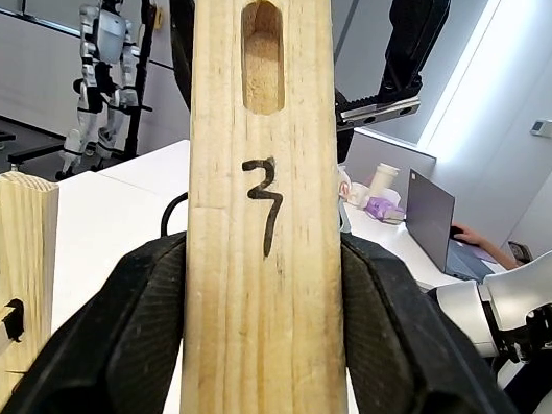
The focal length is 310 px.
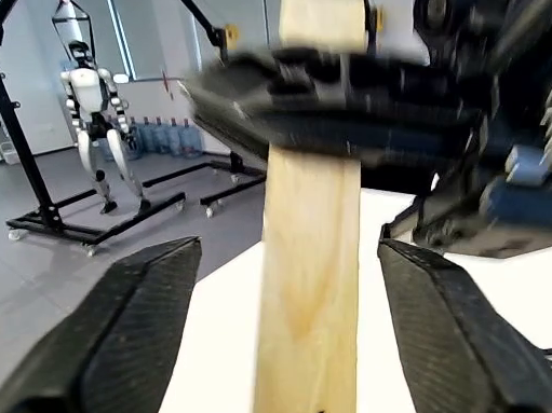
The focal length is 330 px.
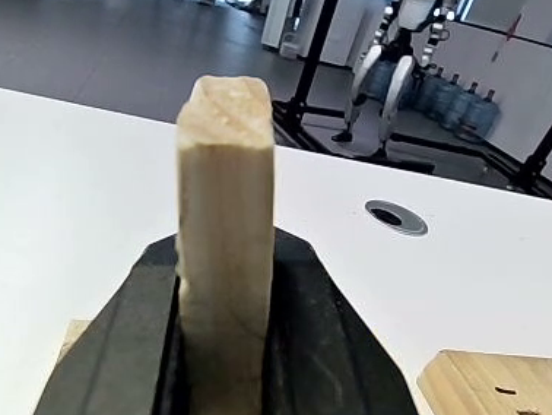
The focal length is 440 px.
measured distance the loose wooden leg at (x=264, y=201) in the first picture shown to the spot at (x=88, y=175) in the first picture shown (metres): 0.847
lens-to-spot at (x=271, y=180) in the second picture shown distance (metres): 0.102
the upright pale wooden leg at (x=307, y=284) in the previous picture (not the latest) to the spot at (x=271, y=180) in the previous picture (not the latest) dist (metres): 0.033
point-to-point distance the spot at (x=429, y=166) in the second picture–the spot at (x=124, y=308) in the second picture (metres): 0.094
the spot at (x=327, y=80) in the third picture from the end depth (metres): 0.092
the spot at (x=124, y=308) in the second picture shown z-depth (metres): 0.062
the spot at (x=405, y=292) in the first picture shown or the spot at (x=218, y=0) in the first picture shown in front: spot at (x=405, y=292) in the first picture shown
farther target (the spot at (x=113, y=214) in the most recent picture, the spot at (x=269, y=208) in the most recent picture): spot at (x=113, y=214) in the most recent picture
